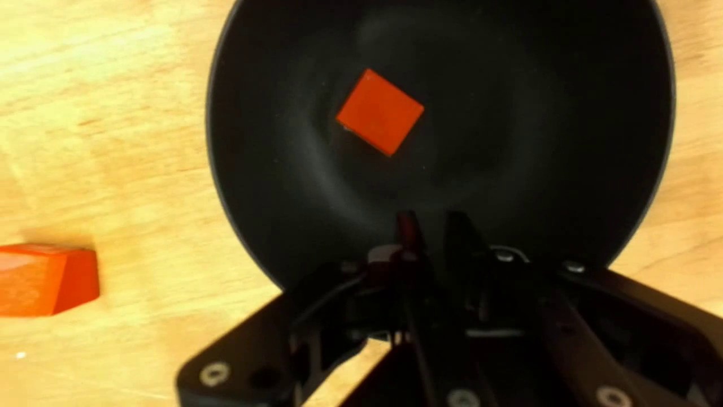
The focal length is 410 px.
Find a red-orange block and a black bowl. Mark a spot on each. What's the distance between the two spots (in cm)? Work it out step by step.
Red-orange block: pixel (48, 273), depth ≈ 20.8 cm
Black bowl: pixel (538, 75), depth ≈ 19.2 cm
Offset across the image ≈ 25.7 cm
Depth offset = 20.8 - 19.2 = 1.6 cm
Distance = √(offset across the image² + depth offset²) = √(25.7² + 1.6²) = 25.7 cm
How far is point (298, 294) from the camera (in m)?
0.11
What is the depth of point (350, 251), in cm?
20.1
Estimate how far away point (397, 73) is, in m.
0.20
